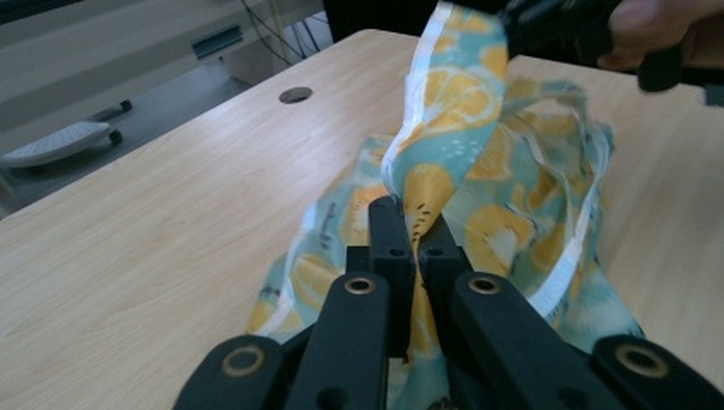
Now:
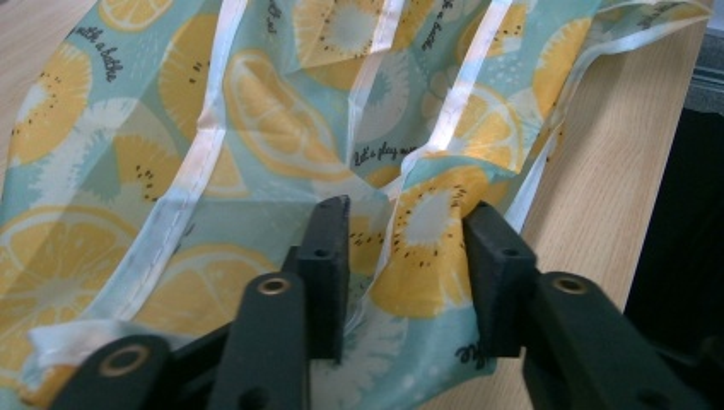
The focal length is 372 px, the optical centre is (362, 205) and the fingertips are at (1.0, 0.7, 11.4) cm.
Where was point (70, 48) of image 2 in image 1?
[266, 302]
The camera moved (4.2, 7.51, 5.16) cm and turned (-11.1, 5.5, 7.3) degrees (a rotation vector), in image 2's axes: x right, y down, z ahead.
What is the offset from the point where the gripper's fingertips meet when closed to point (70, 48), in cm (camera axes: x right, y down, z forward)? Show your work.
Match in image 1: (266, 302)
Lens distortion: small
Corrected for the turn = (266, 302) rotated by (11.1, -5.5, -7.3) degrees = (239, 243)
Parallax in y = 243 − 48 = 195 px
Pixels from centre = 243 − 205 = 38 px
Depth = (focal length × move down − pixels from centre × move ahead) ÷ parallax = (372 × 7.51 − 38 × 5.16) ÷ 195 = (2793.72 − 196.08) ÷ 195 = 2597.64 ÷ 195 = 13.3 cm
Right of the camera = (x − centre x) × depth ÷ focal length = (70 − 362) × 13.3 ÷ 372 = -10.4 cm
Down from the camera = (y − centre y) × depth ÷ focal length = (48 − 205) × 13.3 ÷ 372 = -5.6 cm
From the fingertips = (right, down, depth) − fingertips = (-10.4, -5.6, 13.3) − (1.0, 0.7, 11.4) = (-11.4, -6.3, 1.9) cm
Between the fingers? no
